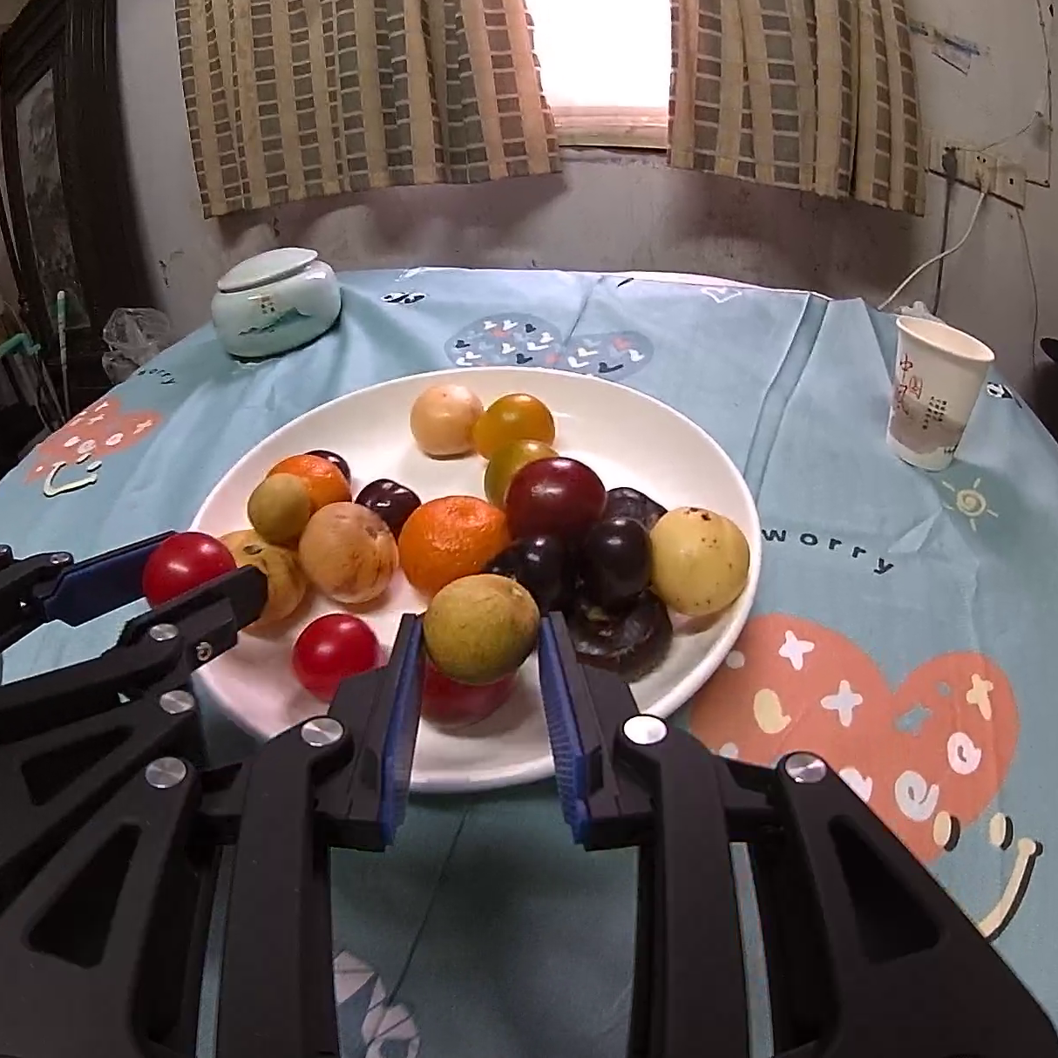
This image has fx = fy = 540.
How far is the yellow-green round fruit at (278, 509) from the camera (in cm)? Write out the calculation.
True size: about 2.8 cm
Opposite edges: (278, 473), (278, 543)
Size in pixels = 543 - 473 = 70 px
Depth = focal length * true size / size in pixels = 540 * 2.8 / 70 = 21.6 cm
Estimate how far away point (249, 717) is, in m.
0.150
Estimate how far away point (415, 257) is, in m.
1.093
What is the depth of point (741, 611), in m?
0.163
